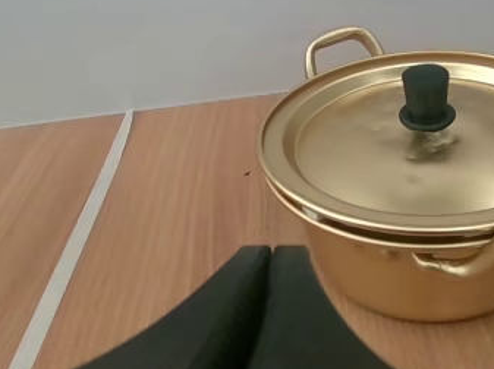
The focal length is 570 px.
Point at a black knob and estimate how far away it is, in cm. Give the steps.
Location: (427, 112)
Opposite edges: (427, 65), (427, 131)
Size in pixels = 131 − 65 = 66 px
Real size ≈ 3.2 cm
Depth = focal length × real size ÷ size in pixels = 570 × 3.2 ÷ 66 = 27.6 cm
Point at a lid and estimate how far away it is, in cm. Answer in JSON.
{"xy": [368, 145], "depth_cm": 27.6}
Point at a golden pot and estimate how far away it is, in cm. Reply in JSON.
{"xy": [433, 202], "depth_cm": 23.6}
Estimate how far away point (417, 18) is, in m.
0.47
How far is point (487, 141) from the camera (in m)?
0.27
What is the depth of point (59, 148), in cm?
45.3
